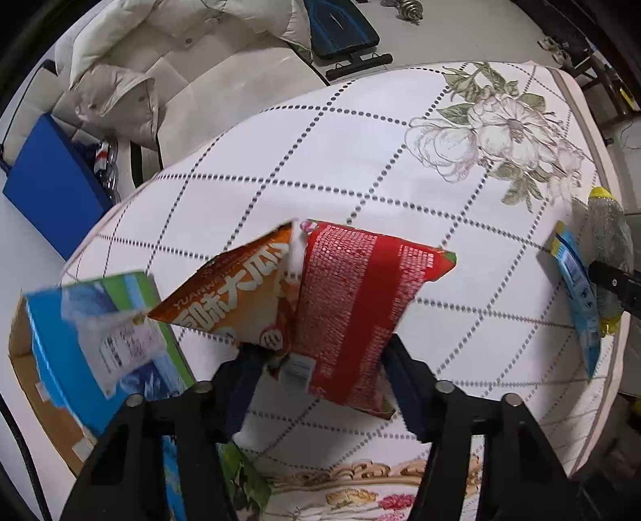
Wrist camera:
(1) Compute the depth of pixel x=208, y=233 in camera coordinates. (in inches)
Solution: 6.1 in.
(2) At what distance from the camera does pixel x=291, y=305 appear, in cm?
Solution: Looks like 10.4 cm.
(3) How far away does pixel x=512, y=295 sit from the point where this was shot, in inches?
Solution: 5.4 in from the camera.
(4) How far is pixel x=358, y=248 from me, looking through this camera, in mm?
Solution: Somewhere near 102 mm.
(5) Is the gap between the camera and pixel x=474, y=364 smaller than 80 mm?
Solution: No
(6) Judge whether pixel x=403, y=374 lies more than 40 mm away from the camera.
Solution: Yes
